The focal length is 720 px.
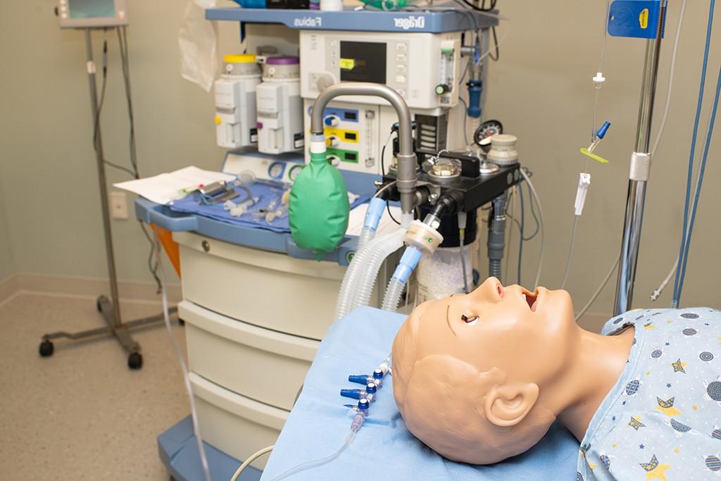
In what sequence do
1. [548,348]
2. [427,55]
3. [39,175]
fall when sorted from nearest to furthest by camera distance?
1. [548,348]
2. [427,55]
3. [39,175]

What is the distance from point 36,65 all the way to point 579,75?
2.27 metres

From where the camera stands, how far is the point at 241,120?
213 centimetres

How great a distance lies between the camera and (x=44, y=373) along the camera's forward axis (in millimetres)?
2809

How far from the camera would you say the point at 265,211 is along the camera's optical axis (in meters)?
1.87

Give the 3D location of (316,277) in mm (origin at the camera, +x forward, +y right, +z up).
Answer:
(1795, -110, -92)

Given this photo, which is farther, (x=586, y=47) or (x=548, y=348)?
(x=586, y=47)

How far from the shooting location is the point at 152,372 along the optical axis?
281 cm

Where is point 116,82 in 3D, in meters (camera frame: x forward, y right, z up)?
(3.06, -1.04, 0.67)

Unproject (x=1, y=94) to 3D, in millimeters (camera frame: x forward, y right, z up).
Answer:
(3188, -1597, 647)

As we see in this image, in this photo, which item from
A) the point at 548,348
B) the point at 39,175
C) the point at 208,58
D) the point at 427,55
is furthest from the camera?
the point at 39,175

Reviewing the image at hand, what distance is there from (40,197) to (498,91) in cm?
214

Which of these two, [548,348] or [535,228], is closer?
[548,348]

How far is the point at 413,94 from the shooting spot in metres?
1.84

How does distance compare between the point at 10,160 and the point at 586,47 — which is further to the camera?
the point at 10,160

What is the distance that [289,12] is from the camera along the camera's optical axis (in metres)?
1.95

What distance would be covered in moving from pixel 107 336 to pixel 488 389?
2.44 meters

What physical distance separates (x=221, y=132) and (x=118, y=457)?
111cm

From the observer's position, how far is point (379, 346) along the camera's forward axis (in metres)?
1.33

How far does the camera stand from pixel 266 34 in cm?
223

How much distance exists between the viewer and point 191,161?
3109mm

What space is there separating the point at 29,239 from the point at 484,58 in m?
2.43

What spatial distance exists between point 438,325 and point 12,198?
292 cm
